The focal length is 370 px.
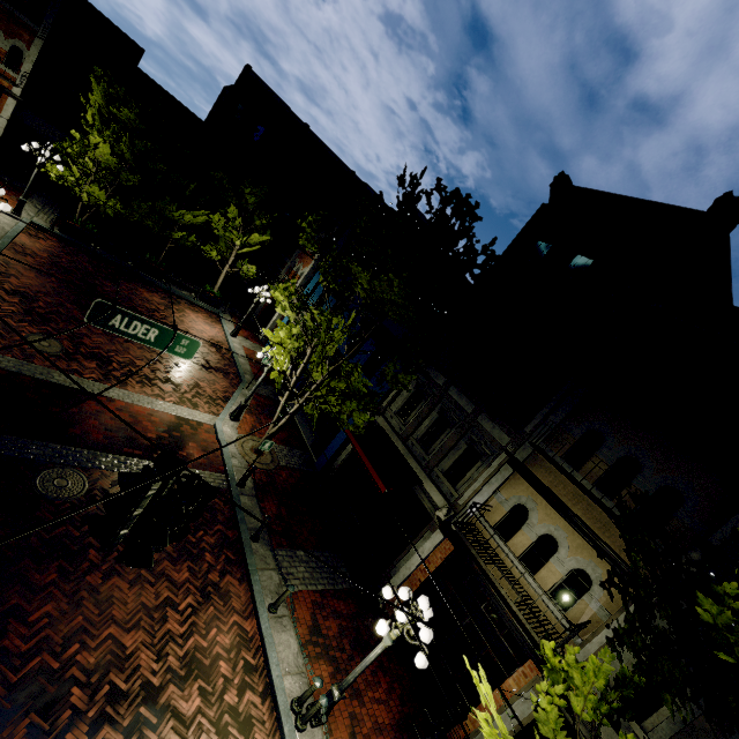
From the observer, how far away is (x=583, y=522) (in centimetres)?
905

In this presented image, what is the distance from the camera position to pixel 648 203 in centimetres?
1041

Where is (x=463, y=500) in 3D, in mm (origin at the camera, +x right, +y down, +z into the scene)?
(2871, 3999, 11273)

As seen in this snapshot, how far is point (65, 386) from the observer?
35.4ft

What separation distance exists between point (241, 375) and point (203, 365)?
1.92m

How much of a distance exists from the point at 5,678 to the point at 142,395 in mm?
8420

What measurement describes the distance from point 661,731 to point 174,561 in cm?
1049

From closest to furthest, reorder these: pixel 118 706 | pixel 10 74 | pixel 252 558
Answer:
pixel 118 706 < pixel 252 558 < pixel 10 74

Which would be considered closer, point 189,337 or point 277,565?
point 189,337

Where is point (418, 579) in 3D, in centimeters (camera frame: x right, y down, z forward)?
(149, 637, 1123)

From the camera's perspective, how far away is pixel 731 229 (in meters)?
9.45

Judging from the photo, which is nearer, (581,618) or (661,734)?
(661,734)

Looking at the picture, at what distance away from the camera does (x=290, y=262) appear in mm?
25891

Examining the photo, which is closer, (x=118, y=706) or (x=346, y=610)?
(x=118, y=706)

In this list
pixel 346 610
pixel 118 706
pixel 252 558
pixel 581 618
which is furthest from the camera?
pixel 346 610

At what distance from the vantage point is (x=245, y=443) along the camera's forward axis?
548 inches

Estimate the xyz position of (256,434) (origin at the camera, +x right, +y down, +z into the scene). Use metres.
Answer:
(-4.58, 2.65, 15.02)

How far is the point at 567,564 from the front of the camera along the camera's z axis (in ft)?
29.9

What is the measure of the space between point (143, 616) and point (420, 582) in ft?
23.9

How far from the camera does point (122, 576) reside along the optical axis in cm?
764

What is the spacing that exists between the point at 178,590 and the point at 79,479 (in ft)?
11.6

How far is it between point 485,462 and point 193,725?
8954 millimetres

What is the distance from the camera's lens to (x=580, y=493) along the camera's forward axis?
9.48 m
